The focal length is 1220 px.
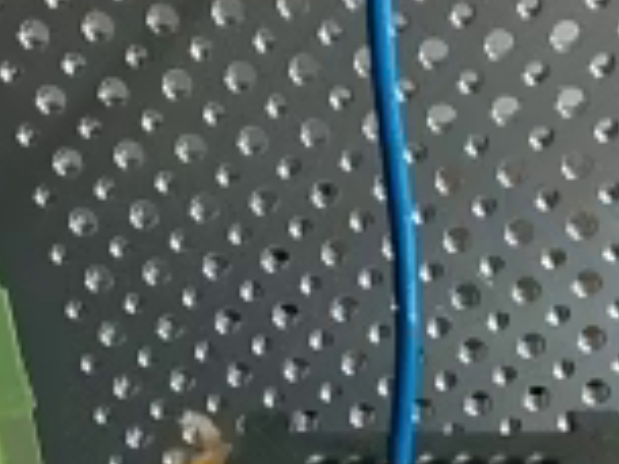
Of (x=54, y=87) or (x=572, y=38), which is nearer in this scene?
(x=572, y=38)

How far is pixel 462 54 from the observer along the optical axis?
37.3 centimetres

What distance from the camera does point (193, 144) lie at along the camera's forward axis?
0.397m

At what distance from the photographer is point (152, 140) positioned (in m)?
0.395

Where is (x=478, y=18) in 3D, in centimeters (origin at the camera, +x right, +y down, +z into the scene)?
(5.1, -6.4, 36.9)

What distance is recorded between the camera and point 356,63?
0.379m

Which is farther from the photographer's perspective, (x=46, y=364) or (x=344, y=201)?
(x=46, y=364)

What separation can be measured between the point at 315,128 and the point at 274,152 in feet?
0.049

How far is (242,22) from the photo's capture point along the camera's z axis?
37.8 centimetres

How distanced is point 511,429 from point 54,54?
0.637 ft

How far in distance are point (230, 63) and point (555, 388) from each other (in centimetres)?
15.1

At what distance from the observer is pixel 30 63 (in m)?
0.391

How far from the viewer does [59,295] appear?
41.7 centimetres

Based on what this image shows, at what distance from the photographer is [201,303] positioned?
1.353 feet

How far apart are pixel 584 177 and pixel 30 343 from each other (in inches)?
7.63

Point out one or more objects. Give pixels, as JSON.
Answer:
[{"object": "blue cable", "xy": [392, 177]}]

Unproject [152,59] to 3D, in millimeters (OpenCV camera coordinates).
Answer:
(-47, -52, 386)

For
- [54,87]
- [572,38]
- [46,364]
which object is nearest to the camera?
[572,38]
